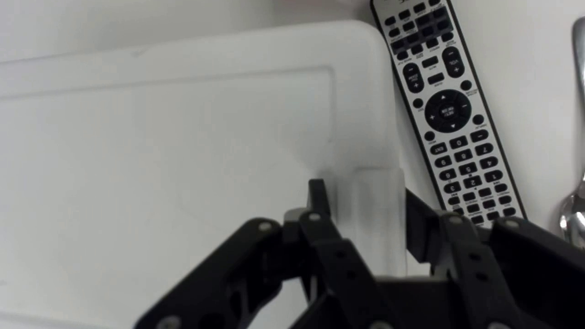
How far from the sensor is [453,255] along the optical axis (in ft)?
0.320

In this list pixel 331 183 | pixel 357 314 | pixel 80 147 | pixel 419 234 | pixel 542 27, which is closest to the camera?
pixel 357 314

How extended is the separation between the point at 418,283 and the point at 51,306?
0.236 m

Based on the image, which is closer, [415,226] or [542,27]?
[415,226]

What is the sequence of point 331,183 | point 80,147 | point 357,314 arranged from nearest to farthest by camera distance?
1. point 357,314
2. point 331,183
3. point 80,147

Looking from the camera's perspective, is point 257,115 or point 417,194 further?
point 417,194

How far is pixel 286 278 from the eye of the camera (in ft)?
0.402

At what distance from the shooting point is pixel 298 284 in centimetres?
16.9

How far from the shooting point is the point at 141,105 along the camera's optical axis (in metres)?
0.183

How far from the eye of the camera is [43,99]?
0.202 meters

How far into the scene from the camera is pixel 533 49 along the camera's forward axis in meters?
0.233

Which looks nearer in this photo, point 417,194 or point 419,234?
point 419,234

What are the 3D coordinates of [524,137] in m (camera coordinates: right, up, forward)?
(0.167, 0.019, 0.240)

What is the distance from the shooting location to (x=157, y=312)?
0.271 feet

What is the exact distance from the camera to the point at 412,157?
26.2cm

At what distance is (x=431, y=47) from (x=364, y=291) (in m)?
0.213

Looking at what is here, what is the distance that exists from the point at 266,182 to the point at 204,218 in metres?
0.043

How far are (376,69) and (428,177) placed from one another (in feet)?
0.461

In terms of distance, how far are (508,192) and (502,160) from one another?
0.077 ft

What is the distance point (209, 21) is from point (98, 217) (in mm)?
192

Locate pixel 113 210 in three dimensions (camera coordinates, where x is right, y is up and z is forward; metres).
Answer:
(-0.106, -0.027, 0.200)

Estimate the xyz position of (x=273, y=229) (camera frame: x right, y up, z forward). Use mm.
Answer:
(-6, -23, 118)

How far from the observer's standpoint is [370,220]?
147mm
